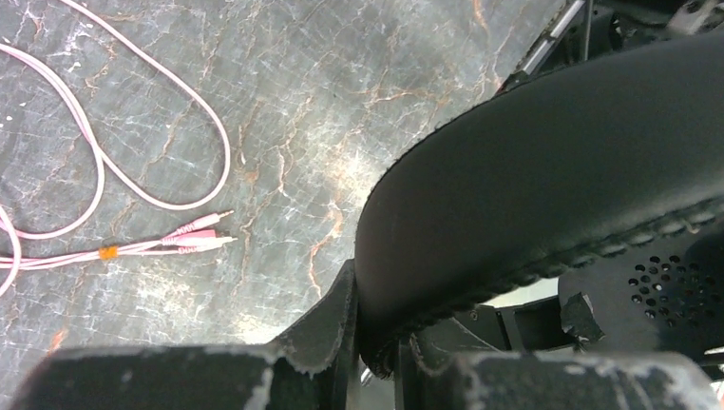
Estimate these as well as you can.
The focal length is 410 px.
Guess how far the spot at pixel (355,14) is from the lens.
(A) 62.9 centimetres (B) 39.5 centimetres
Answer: B
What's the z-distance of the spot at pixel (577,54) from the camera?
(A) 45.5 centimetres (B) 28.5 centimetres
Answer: A
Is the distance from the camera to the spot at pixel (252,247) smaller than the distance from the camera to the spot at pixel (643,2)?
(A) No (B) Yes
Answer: A
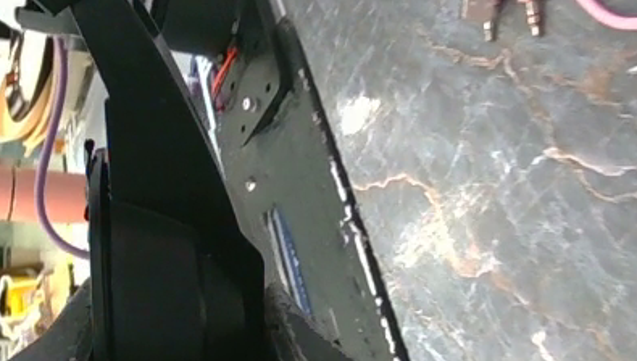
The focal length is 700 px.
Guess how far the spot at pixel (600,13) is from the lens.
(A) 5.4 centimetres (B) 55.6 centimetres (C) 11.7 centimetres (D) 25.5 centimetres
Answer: D
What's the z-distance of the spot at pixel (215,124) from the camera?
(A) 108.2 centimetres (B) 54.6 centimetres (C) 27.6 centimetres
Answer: B
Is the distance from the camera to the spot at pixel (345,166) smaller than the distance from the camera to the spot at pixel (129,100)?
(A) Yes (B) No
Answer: B
